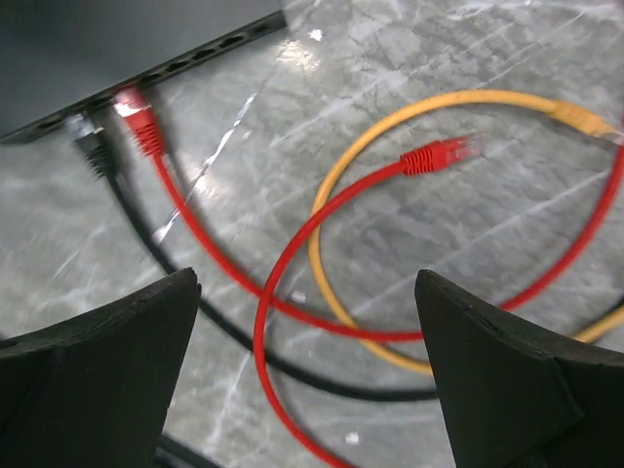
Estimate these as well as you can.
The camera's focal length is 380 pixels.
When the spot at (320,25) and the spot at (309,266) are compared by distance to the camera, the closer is the spot at (320,25).
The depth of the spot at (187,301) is 5.3 inches.
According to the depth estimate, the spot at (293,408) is 9.7 inches from the camera.
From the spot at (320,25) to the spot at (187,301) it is 5.8 inches.
